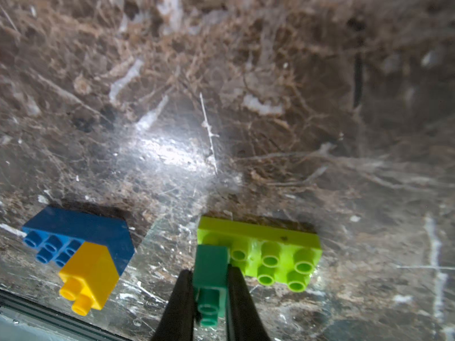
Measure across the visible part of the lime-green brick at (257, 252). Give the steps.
Actual size ≈ 2.8 cm
Edges: (254, 276), (262, 225)
Size in the image = √((262 - 254)² + (276 - 225)²) = 52 px
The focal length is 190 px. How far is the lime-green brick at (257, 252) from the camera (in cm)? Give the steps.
Distance from the camera = focal length × actual size / size in the image = 190 × 2.8 / 52 = 10.2 cm
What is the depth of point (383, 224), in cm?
9.0
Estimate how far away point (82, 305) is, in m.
0.105
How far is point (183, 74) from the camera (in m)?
0.075
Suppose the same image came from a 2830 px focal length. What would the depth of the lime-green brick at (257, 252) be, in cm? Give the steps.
Distance from the camera = focal length × actual size / size in the image = 2830 × 2.8 / 52 = 152.4 cm
